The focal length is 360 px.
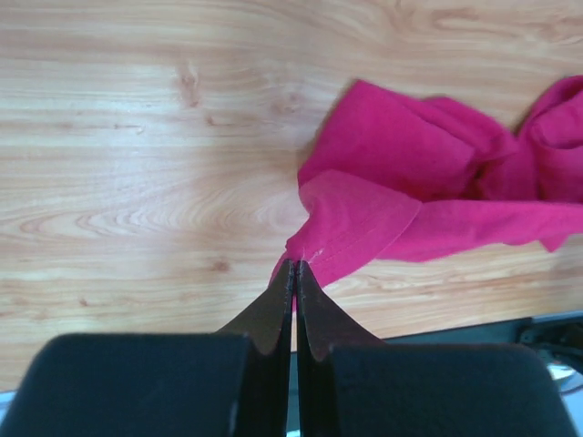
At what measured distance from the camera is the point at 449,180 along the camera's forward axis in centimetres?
37.3

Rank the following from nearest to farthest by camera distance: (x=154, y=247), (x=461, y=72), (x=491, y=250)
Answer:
1. (x=154, y=247)
2. (x=461, y=72)
3. (x=491, y=250)

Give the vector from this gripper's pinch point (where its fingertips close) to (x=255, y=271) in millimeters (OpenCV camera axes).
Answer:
(-43, 32, 220)

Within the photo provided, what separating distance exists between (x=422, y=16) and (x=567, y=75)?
198 mm

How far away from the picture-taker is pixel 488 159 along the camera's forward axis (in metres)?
0.374

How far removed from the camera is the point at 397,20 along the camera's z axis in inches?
12.85

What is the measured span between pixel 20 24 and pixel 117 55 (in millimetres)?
64

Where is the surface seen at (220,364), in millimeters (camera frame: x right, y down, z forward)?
(-7, 13, 31)

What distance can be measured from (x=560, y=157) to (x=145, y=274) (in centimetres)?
45.2

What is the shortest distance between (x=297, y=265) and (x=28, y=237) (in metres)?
0.282

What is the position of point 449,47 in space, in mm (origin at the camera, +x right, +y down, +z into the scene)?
(150, -171, 348)

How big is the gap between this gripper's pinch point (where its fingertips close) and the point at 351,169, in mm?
213

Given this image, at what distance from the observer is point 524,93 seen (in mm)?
387

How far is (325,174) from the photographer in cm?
32.0

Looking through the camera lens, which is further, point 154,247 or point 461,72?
point 461,72

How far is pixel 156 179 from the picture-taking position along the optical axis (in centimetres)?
31.5

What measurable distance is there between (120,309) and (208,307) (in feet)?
0.273

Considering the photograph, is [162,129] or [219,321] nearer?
[162,129]

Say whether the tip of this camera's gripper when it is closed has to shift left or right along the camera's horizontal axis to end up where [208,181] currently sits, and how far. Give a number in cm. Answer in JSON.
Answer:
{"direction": "left", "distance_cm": 8.1}

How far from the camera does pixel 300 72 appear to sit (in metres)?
0.319

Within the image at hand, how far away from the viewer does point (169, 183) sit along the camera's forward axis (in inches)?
12.55

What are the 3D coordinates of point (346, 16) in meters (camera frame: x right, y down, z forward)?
(0.044, -0.182, 0.314)

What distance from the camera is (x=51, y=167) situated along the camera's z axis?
0.290m

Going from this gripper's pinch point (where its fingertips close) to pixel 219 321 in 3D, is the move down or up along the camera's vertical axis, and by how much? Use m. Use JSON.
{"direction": "down", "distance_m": 0.086}

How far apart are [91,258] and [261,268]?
0.159 m

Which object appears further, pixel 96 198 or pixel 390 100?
pixel 390 100

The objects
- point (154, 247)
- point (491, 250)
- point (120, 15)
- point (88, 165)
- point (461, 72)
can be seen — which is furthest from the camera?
point (491, 250)
